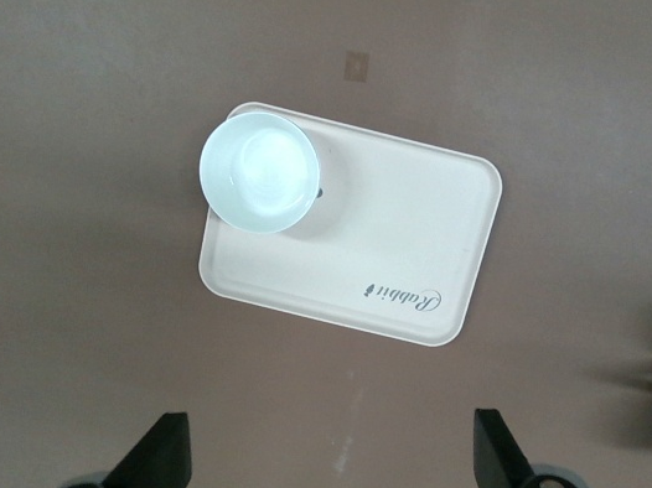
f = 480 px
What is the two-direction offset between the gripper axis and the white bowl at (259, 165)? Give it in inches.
left by 4.0 in; up by 4.3 in

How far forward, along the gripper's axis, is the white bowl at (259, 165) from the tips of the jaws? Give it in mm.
356 mm

